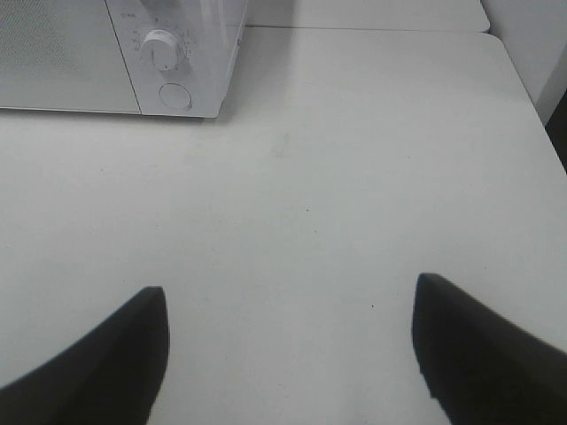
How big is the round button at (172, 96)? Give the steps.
Real span ≈ 3.4 cm
Edge pixels: (159, 96), (190, 96)
Apparent span = 190 - 159 = 31 px
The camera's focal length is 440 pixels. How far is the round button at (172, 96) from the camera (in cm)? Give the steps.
Depth = focal length × real span / apparent span = 440 × 3.4 / 31 = 48.3 cm
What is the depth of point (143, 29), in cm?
43.6
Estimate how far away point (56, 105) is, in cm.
52.3
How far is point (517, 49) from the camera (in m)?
0.595
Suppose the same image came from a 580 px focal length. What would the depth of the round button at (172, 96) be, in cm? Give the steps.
Depth = focal length × real span / apparent span = 580 × 3.4 / 31 = 63.6 cm
